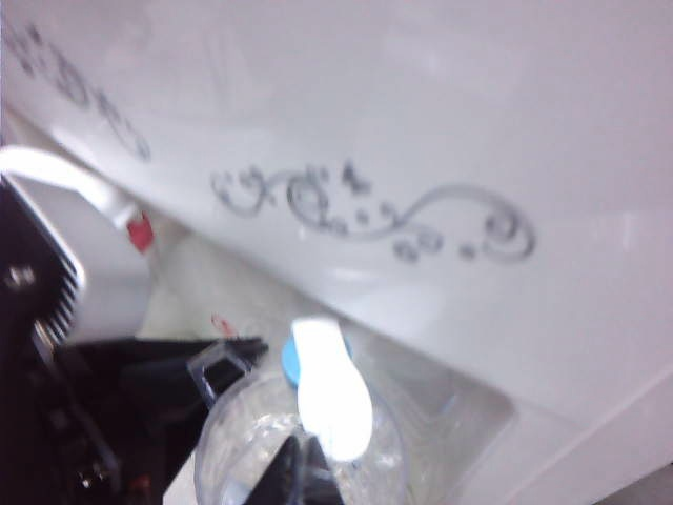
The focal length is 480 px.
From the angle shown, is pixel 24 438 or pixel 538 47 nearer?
pixel 538 47

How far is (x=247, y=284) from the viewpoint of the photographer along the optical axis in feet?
0.846

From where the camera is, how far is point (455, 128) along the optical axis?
0.080 metres

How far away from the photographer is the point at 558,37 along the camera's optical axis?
0.064 m

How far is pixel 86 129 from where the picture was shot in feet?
0.513

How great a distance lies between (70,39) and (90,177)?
65mm

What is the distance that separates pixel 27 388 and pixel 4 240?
0.056m

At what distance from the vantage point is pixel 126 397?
17.4 centimetres

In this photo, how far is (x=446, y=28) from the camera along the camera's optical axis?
2.80 inches

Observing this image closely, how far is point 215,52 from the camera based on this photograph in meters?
0.100

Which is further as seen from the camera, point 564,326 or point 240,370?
point 240,370

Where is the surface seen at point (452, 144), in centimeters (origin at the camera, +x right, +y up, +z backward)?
(1.9, 1.8, -8.3)

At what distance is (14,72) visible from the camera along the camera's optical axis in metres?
0.164

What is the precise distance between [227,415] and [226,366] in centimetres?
3.5

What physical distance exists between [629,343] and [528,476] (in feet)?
0.238

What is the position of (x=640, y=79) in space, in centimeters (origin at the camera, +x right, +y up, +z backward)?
(3.8, 2.2, -6.2)

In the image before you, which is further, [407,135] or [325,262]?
[325,262]
